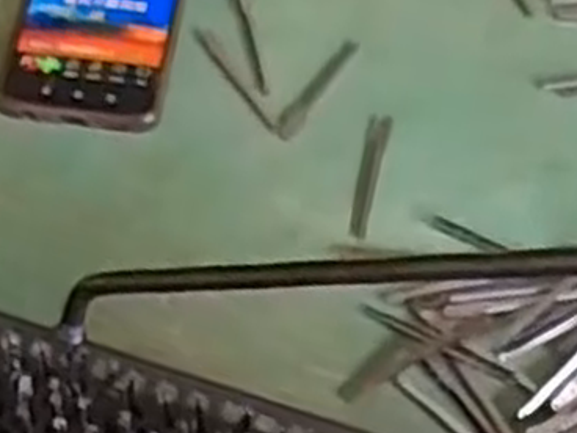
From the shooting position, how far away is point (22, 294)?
0.49m

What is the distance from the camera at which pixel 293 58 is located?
1.882 feet

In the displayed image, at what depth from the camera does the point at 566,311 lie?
505 mm

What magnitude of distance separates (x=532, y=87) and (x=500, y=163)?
4.8cm

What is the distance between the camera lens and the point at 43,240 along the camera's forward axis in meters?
0.51

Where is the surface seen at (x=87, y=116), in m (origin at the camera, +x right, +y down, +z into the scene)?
(-0.091, -0.045, 0.539)

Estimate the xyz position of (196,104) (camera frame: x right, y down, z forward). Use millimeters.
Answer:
(-42, -52, 553)

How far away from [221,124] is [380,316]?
12.0 cm

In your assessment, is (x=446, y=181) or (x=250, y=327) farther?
(x=446, y=181)

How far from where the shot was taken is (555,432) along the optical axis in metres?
0.47

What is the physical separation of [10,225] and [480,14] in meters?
0.25

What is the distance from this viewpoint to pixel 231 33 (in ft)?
1.89

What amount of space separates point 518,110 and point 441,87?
0.120 feet

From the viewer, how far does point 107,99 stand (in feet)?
1.79

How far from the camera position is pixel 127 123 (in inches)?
21.32

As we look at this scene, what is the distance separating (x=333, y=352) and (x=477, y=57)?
176 mm

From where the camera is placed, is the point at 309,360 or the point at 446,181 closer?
the point at 309,360

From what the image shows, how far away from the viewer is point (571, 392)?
48.2cm

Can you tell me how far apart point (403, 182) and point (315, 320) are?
0.276 ft

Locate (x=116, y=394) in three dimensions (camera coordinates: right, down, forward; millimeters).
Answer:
(-55, 58, 382)

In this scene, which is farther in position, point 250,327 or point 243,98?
point 243,98
